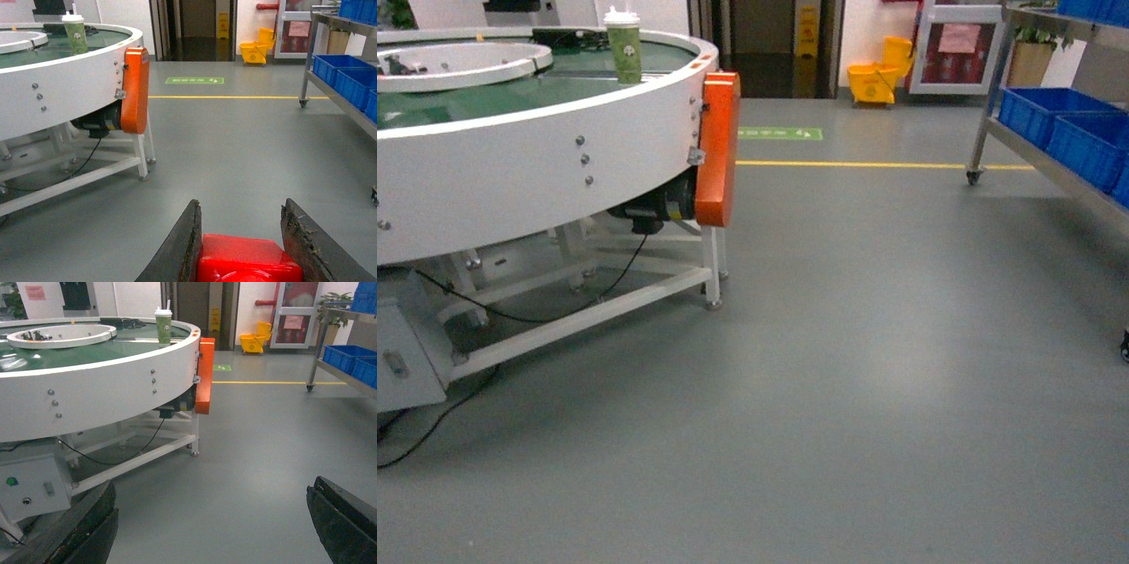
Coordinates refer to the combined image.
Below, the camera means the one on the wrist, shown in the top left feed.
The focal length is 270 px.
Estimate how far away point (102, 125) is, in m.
1.393
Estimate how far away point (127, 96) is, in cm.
134.0
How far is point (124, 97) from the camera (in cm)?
133.9
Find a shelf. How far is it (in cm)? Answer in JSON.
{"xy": [364, 124], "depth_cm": 164.7}
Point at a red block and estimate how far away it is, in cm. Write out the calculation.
Pixel: (248, 274)
Opposite edges: (198, 269), (301, 269)
Apparent span = 301 − 198 = 103 px
Actual span ≈ 3.0 cm
Depth = focal length × actual span / apparent span = 270 × 3.0 / 103 = 7.9 cm
